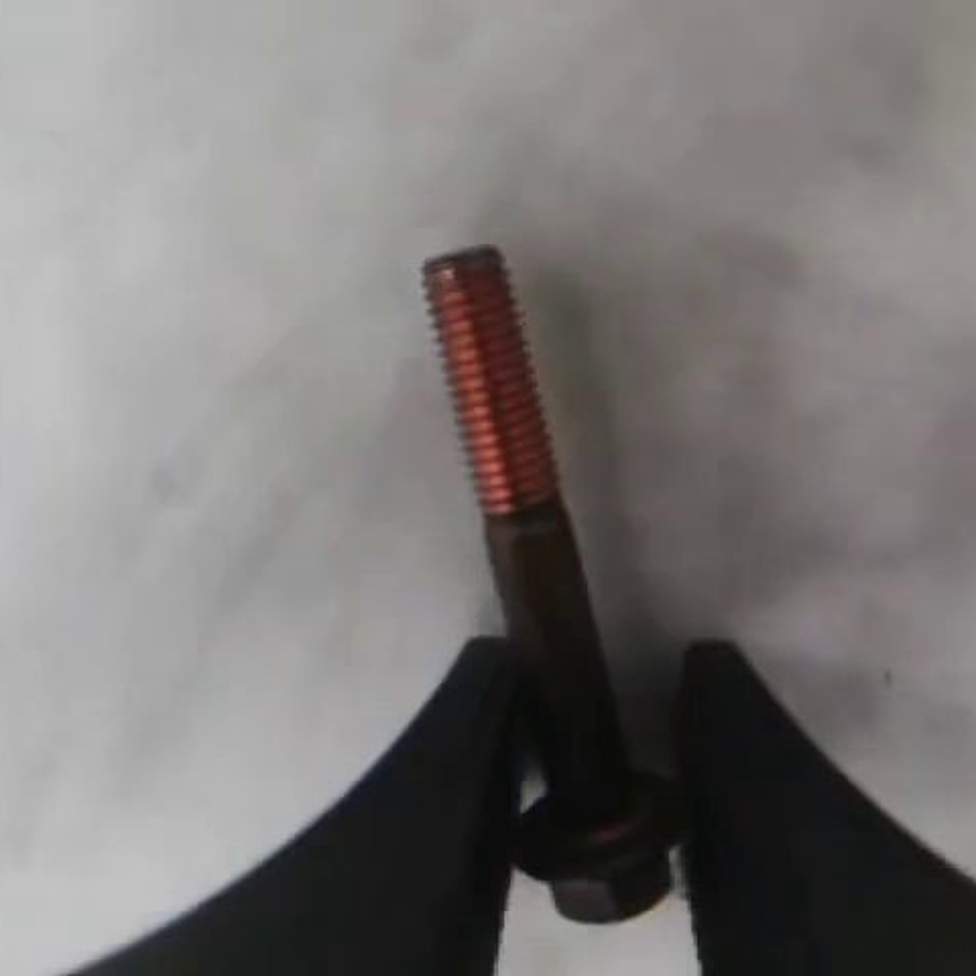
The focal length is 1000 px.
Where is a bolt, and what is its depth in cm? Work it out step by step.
Pixel: (517, 531)
Edge pixels: (501, 256), (609, 922)
Size in pixels = √((609 - 501)² + (922 - 256)²) = 675 px
Actual size ≈ 6.9 cm
Distance from the camera = focal length · actual size / size in pixels = 1000 · 6.9 / 675 = 10.2 cm
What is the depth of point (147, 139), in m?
0.11
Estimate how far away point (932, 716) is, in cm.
12.2
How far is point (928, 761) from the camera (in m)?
0.12
